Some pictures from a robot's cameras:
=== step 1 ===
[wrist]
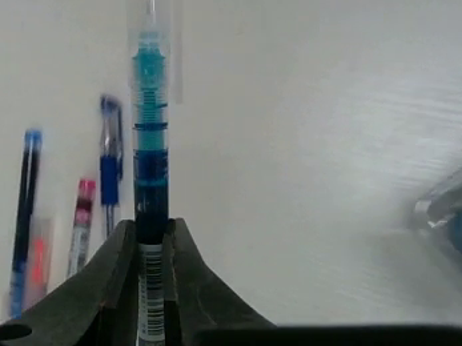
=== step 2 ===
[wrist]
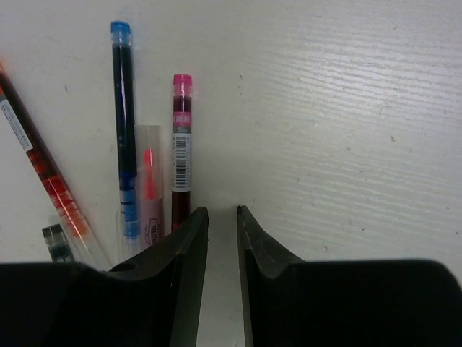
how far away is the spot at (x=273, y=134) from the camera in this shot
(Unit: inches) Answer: 5.7 inches
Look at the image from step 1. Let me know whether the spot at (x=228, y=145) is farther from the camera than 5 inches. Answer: yes
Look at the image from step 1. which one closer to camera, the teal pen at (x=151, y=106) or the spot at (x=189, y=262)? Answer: the spot at (x=189, y=262)
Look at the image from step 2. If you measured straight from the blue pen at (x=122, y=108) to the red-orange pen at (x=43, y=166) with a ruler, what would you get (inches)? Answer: 2.2 inches
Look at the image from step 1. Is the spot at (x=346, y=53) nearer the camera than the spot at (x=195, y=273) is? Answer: no
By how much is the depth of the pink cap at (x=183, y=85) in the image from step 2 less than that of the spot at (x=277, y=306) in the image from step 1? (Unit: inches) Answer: 5.2 inches
